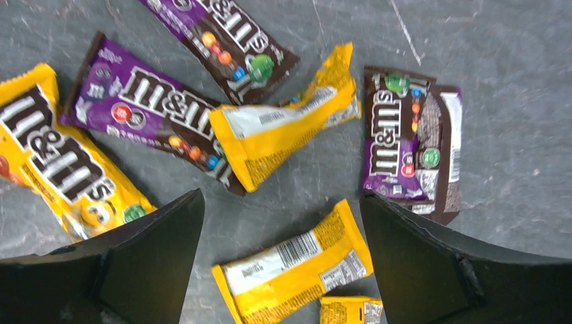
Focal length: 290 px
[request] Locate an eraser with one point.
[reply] No eraser in view, so I can't say.
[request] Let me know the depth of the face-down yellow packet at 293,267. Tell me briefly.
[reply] About 0.219 m.
